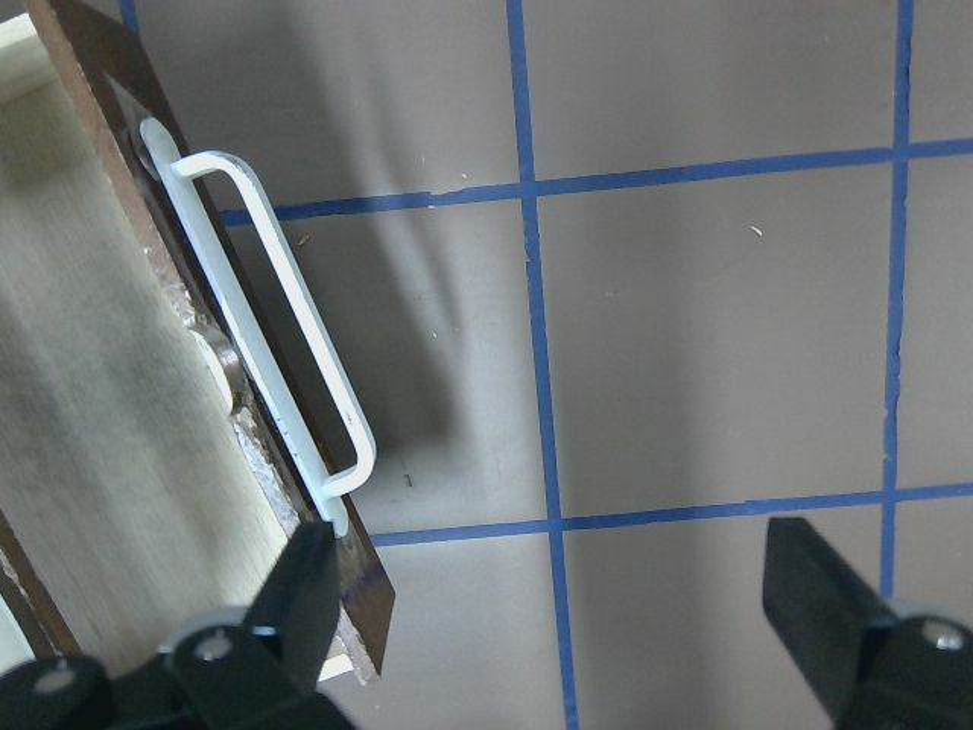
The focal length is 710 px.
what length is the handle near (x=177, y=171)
16.9 centimeters
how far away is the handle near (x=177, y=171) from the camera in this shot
31.6 centimeters
